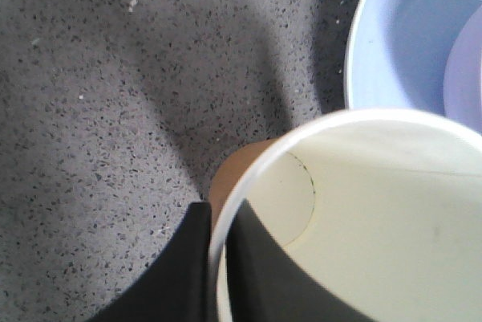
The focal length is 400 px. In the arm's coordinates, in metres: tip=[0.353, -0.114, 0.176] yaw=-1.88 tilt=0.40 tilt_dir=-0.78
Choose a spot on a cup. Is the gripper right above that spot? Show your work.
Cup: at (366, 196)
Spot straight below the gripper: (177, 175)
Error right in the image ≈ 0.069 m
Error up in the image ≈ 0.001 m
Image right, in the arm's axes = (cos(yaw), sin(yaw)) = (cos(-1.88), sin(-1.88)) = (-0.304, -0.953)
Image up, in the arm's axes = (-sin(yaw), cos(yaw)) = (0.953, -0.304)
Move = error right * image right + error up * image up = 0.069 * (-0.304, -0.953) + 0.001 * (0.953, -0.304) = (-0.020, -0.066) m
Target = tip + move = (0.353, -0.114) + (-0.020, -0.066) = (0.333, -0.180) m
Length of the move = sqrt((-0.020)^2 + (-0.066)^2) = 0.069 m
Lined up (within 0.02 m)? 0.069 >= 0.02, so no
